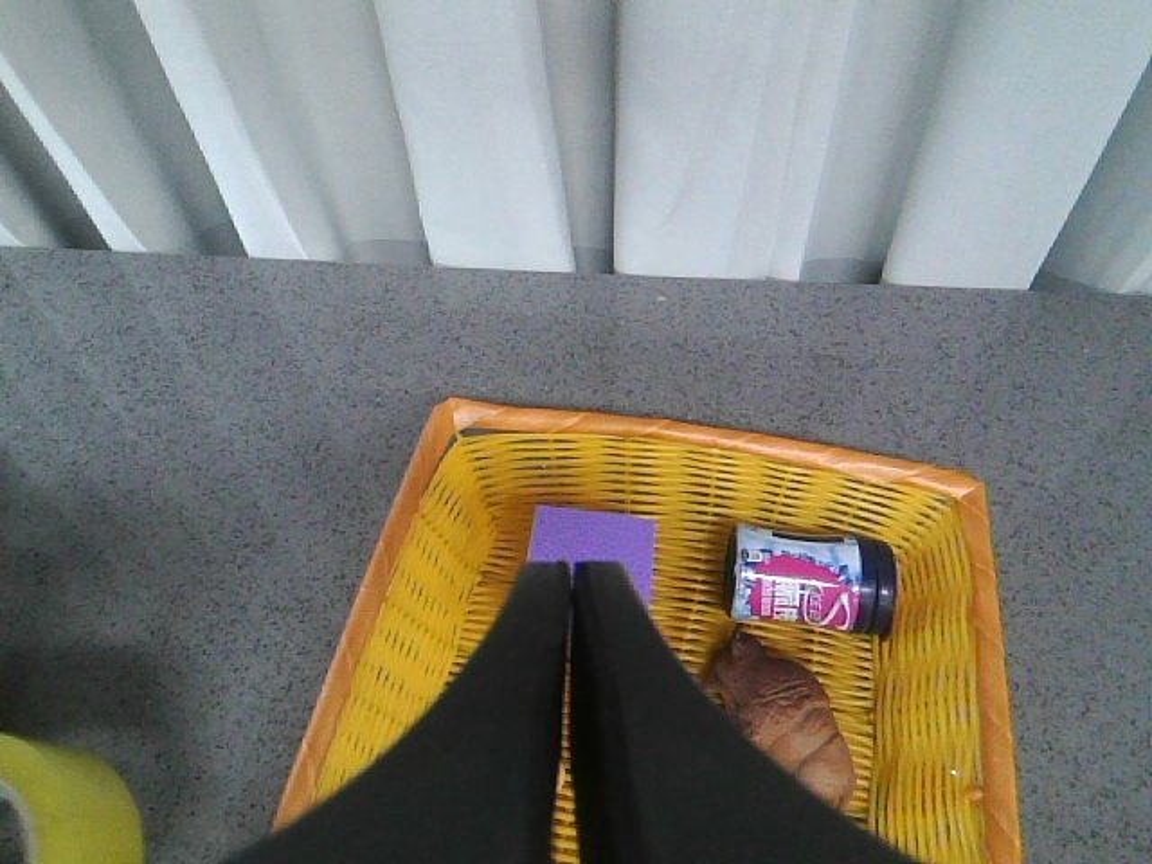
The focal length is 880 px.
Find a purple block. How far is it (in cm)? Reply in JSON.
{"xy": [569, 535], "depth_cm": 42.7}
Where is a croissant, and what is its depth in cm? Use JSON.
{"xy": [769, 693], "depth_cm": 41.5}
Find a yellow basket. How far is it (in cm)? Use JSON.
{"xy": [922, 693], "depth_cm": 41.3}
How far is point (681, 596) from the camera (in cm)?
47.0
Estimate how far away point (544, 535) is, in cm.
42.7
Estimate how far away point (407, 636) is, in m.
0.426
